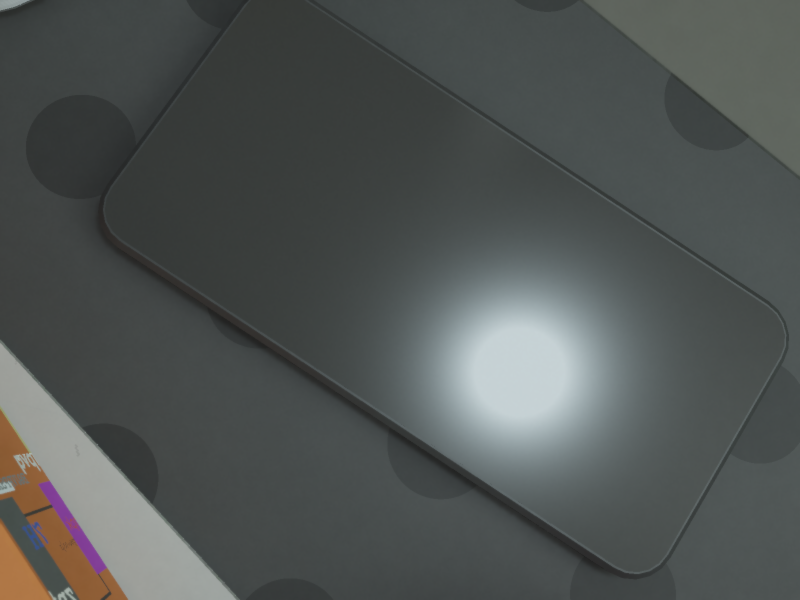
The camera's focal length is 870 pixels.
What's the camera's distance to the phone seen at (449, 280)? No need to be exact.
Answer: 21 centimetres.
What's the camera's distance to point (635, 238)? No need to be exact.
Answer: 21 centimetres.
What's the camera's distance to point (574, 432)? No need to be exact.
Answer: 21 centimetres.
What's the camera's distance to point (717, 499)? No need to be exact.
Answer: 22 centimetres.
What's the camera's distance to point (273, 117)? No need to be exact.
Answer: 21 centimetres.
